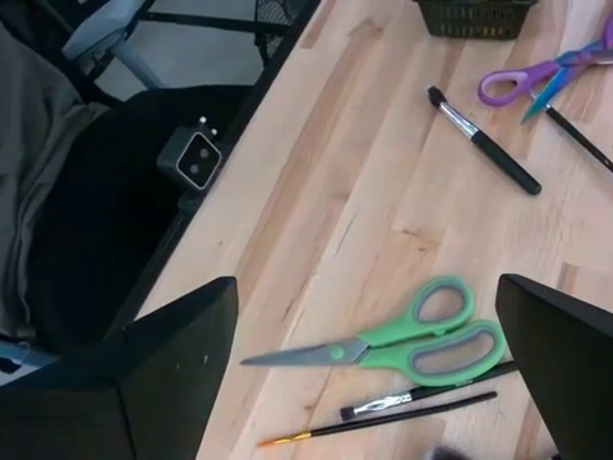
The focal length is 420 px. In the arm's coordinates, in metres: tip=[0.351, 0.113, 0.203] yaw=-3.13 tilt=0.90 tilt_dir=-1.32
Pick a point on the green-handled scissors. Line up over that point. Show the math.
Green-handled scissors: pixel (405, 344)
Spot straight below the gripper: (440, 393)
Error right in the image ~ -0.021 m
Error up in the image ~ 0.032 m
Image right, in the arm's axes = (cos(yaw), sin(yaw)) = (cos(-3.13), sin(-3.13)) = (-1.000, -0.012)
Image up, in the arm's axes = (-sin(yaw), cos(yaw)) = (0.012, -1.000)
Move = error right * image right + error up * image up = -0.021 * (-1.000, -0.012) + 0.032 * (0.012, -1.000) = (0.021, -0.032) m
Goal = tip + move = (0.351, 0.113) + (0.021, -0.032) = (0.372, 0.081) m
Length of the move = sqrt(0.021**2 + (-0.032)**2) = 0.038 m
Lined up before the move (within 0.02 m)? 0.038 >= 0.02, so no
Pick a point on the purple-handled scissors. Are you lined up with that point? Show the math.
Purple-handled scissors: pixel (571, 58)
Spot straight below the gripper: (440, 393)
Error right in the image ~ 0.145 m
Error up in the image ~ 0.272 m
Image right, in the arm's axes = (cos(yaw), sin(yaw)) = (cos(-3.13), sin(-3.13)) = (-1.000, -0.012)
Image up, in the arm's axes = (-sin(yaw), cos(yaw)) = (0.012, -1.000)
Move = error right * image right + error up * image up = 0.145 * (-1.000, -0.012) + 0.272 * (0.012, -1.000) = (-0.142, -0.274) m
Goal = tip + move = (0.351, 0.113) + (-0.142, -0.274) = (0.209, -0.161) m
Length of the move = sqrt((-0.142)**2 + (-0.274)**2) = 0.309 m
Lined up (within 0.02 m)? 0.309 >= 0.02, so no
